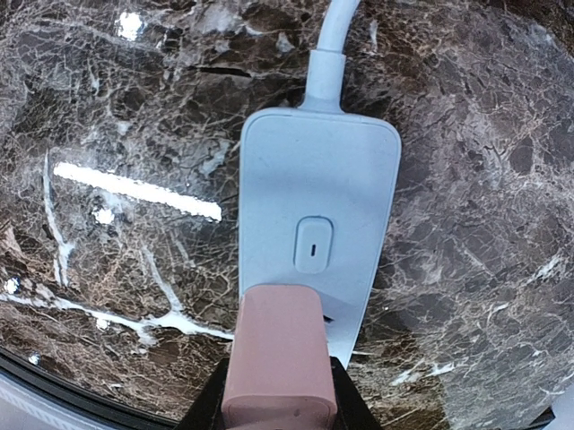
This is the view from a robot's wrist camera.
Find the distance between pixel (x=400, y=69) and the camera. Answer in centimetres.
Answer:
9.3 cm
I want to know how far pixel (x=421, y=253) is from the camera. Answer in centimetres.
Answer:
12.3 cm
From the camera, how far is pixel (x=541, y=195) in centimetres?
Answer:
11.1 cm
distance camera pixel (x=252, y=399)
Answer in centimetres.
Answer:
6.1 cm
